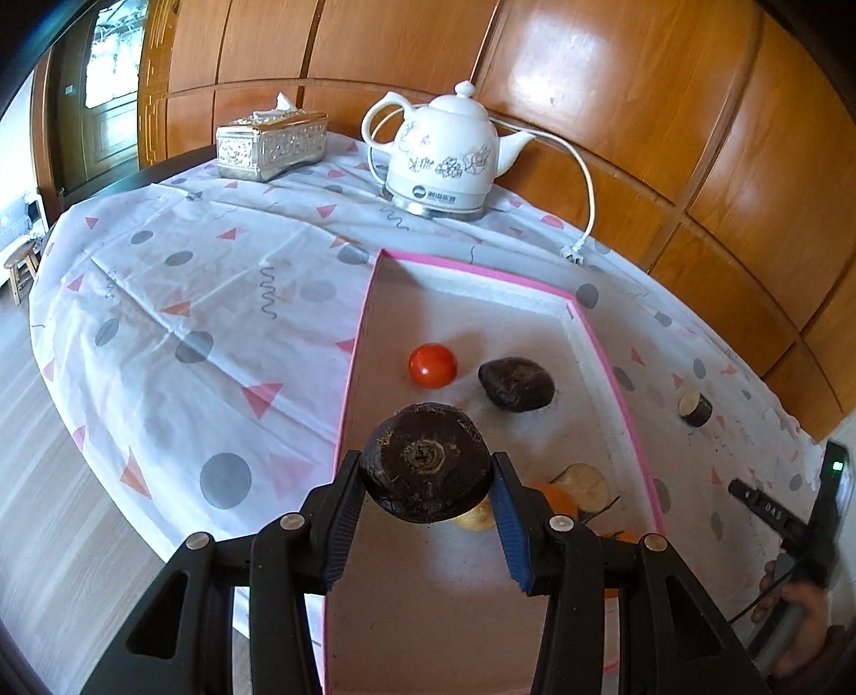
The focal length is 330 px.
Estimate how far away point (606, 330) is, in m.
0.324
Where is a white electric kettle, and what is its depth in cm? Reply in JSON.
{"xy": [447, 155], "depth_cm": 33.6}
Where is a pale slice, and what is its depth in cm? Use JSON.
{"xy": [586, 484], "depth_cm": 16.0}
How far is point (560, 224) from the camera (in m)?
0.449
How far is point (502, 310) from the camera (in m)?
0.285
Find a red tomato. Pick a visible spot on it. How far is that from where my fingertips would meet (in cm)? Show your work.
Where the fingertips would meet: pixel (424, 457), depth ≈ 13.1 cm
Red tomato: pixel (432, 365), depth ≈ 19.5 cm
Ahead = object depth - fingertip depth = 19.5 - 13.1 = 6.4 cm
Right of the fingertips ≈ 0.5 cm
Down from the fingertips ≈ -3.9 cm
Straight-line distance = √(ahead² + right² + down²) = √(6.4² + 0.5² + (-3.9)²) = 7.5 cm
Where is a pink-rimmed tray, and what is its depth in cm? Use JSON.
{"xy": [471, 270], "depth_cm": 27.6}
